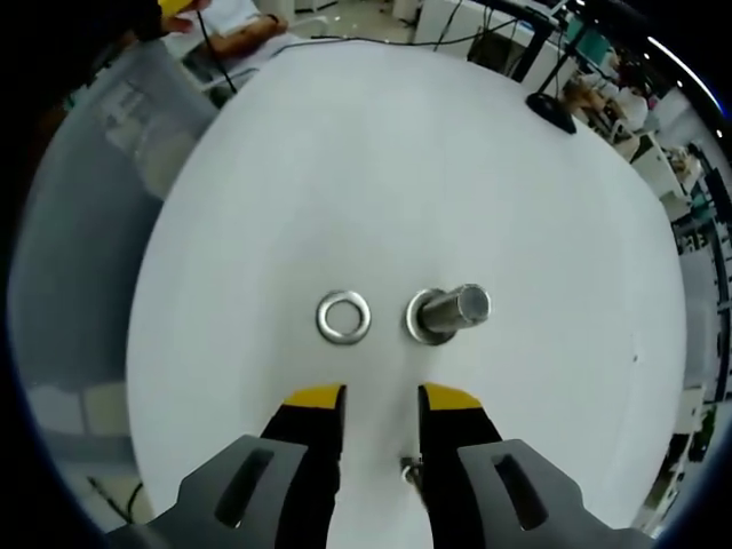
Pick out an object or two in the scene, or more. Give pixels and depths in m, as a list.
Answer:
- washer (344,317): 0.154 m

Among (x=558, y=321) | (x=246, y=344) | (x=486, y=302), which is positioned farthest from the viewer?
(x=558, y=321)

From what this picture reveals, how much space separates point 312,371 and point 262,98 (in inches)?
11.61

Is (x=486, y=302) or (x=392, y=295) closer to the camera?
(x=486, y=302)

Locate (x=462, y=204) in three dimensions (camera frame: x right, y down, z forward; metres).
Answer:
(0.074, -0.063, 0.184)

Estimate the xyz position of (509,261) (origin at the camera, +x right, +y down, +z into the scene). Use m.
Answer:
(0.111, -0.016, 0.175)

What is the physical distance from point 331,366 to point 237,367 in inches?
2.61

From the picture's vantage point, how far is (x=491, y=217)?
0.603 feet

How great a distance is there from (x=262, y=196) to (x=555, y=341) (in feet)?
0.898

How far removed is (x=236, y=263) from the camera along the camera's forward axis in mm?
157

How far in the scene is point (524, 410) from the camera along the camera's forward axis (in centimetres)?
14.7

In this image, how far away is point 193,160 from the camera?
179mm

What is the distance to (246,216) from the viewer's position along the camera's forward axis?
0.166 meters

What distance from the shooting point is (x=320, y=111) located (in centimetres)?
20.1

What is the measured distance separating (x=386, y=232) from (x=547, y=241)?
0.512 ft

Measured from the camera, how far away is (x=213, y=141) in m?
0.186

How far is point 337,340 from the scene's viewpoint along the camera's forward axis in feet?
0.490

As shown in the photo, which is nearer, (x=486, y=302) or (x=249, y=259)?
(x=486, y=302)
